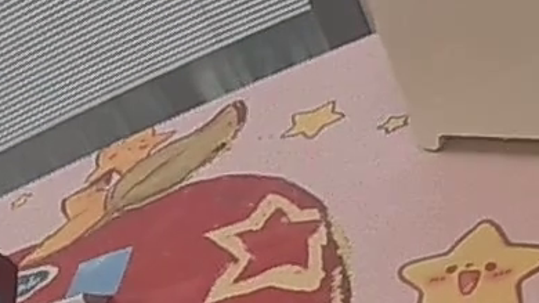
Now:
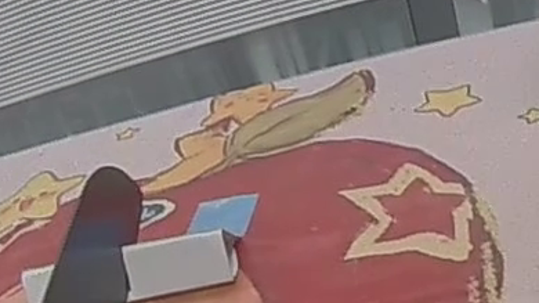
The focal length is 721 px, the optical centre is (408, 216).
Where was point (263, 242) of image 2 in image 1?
[133, 297]
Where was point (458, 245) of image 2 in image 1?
[310, 275]
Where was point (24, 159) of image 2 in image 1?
out of view
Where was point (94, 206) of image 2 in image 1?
out of view
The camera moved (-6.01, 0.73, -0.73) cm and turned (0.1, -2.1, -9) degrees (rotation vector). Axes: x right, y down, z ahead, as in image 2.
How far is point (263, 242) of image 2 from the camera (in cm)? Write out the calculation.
Match in image 1: (133, 297)
Lens distortion: too large to triangulate
Estimated depth ≈ 38.2 cm
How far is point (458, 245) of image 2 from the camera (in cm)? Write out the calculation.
Match in image 1: (310, 275)
Lens distortion: small
Without the rotation = (310, 275) rotated by (-0.1, 2.1, 9) degrees = (329, 262)
Disparity in x = 329 - 458 = -129 px
Pixels from centre = 329 - 408 = -79 px
Depth = (focal length * move right - pixels from centre * move ahead) / disparity = (721 * (-6.01) - (-79) * (-0.73)) / (-129) = (-4333.21 - 57.67) / (-129) = -4390.88 / (-129) = 34.0 cm
